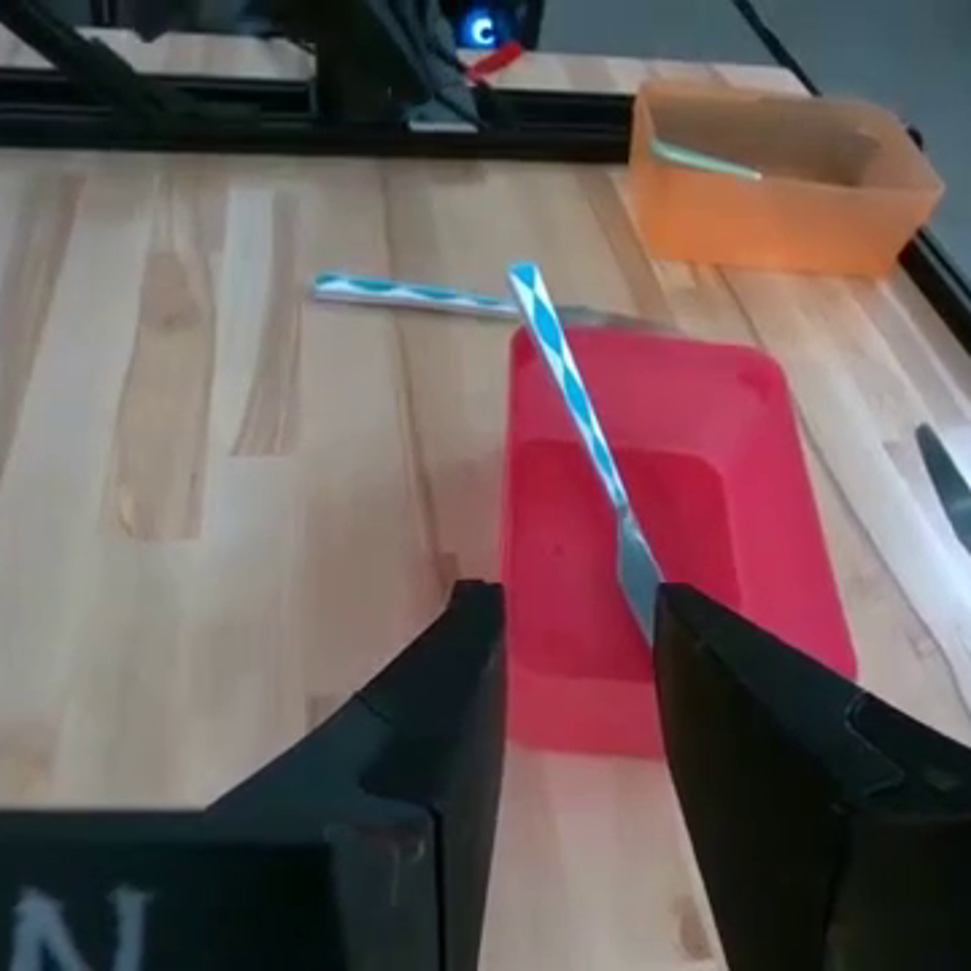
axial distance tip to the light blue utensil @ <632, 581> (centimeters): 22.8
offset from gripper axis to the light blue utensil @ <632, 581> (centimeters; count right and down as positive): 3.7, 11.1
